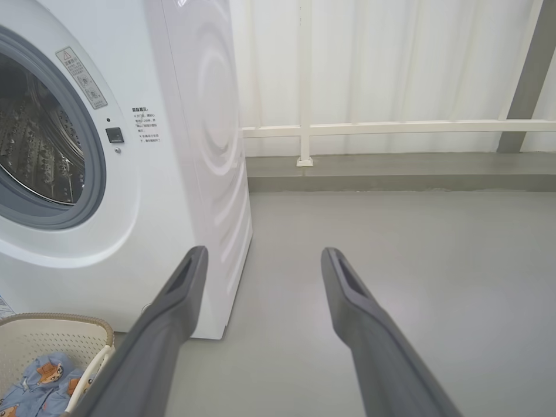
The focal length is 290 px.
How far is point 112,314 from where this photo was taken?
0.57 meters

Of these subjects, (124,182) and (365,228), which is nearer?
(124,182)

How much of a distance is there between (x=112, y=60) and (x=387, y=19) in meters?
1.10

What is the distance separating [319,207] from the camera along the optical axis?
1.13m

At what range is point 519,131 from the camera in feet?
4.23

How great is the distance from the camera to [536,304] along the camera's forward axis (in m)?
0.67

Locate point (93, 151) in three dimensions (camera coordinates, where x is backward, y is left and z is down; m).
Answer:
(-0.415, 0.274, -0.085)

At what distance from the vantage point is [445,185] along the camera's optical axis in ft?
3.89

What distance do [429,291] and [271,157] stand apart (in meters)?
0.93

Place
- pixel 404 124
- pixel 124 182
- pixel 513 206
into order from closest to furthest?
pixel 124 182, pixel 513 206, pixel 404 124

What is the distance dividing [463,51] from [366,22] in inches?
14.38

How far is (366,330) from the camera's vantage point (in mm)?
74

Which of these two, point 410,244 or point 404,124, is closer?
point 410,244

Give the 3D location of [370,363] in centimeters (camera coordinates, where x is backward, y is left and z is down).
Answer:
(-6.9, -2.3, 3.8)

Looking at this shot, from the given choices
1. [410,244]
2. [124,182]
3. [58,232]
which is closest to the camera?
[124,182]

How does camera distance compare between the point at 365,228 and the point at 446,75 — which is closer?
the point at 365,228

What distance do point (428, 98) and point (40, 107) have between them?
51.89 inches

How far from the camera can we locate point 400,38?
1140 mm

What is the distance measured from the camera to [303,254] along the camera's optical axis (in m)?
0.87

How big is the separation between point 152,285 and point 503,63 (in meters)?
1.40

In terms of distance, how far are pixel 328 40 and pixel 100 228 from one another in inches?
43.13

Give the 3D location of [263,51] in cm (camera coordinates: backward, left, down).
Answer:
(-120.0, 6.4, -62.5)

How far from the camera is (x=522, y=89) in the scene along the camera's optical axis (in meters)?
1.17
